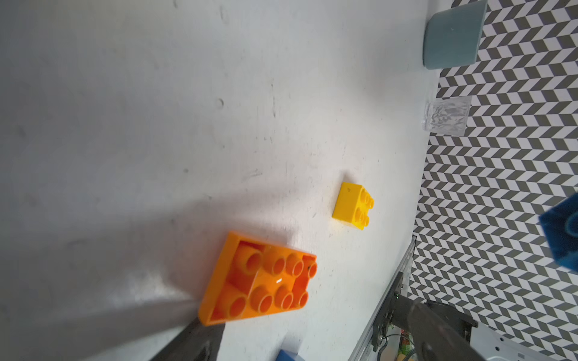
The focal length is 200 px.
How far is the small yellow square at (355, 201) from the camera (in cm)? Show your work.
Physical size: about 3.2 cm
Edges: (348, 224), (360, 185)
Size in pixels = sqrt((360 - 348)^2 + (224 - 185)^2) = 41 px
Distance from the camera = focal length * physical size / size in pixels = 200 * 3.2 / 41 = 15.6 cm
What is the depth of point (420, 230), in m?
0.655
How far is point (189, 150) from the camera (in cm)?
7.4
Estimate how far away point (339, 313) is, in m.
0.232
